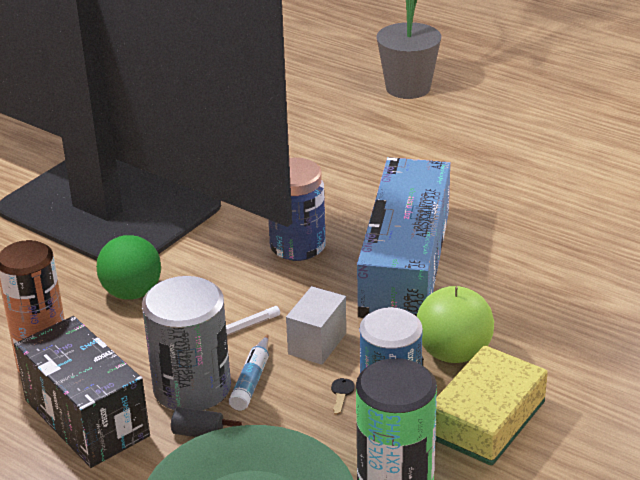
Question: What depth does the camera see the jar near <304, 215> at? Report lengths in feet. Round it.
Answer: Approximately 5 feet.

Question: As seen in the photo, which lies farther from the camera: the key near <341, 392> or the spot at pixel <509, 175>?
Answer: The spot at pixel <509, 175>.

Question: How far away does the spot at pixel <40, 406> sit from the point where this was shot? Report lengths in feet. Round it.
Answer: Approximately 4 feet.

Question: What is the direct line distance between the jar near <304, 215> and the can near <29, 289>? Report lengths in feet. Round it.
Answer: Approximately 1 foot.

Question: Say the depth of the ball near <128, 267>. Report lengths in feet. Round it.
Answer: Approximately 4 feet.

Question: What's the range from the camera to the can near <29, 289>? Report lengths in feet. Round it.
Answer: Approximately 4 feet.

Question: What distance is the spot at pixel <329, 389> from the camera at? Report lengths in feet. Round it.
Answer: Approximately 4 feet.

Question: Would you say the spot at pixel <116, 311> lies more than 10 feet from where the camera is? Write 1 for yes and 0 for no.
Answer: 0

